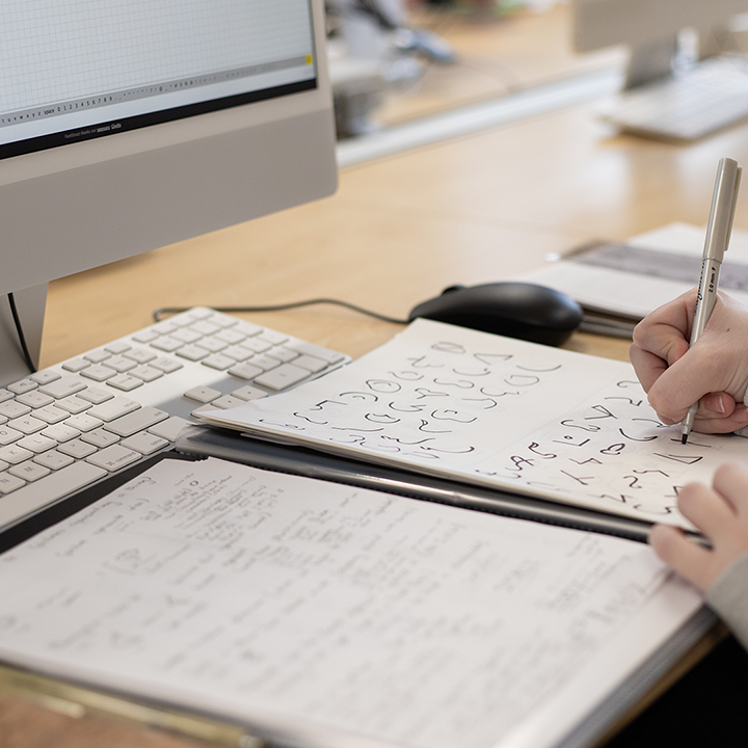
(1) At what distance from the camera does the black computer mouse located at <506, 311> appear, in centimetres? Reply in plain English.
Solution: The distance from the camera to the black computer mouse located at <506, 311> is 93.1 centimetres.
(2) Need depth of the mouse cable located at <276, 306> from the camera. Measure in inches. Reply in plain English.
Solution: The mouse cable located at <276, 306> appears at a camera distance of 41.4 inches.
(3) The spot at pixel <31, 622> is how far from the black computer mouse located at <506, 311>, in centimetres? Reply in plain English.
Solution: The black computer mouse located at <506, 311> and the spot at pixel <31, 622> are 38.1 centimetres apart.
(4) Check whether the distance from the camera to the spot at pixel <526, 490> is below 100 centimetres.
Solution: Yes
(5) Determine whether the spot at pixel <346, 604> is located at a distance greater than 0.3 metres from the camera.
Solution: Yes
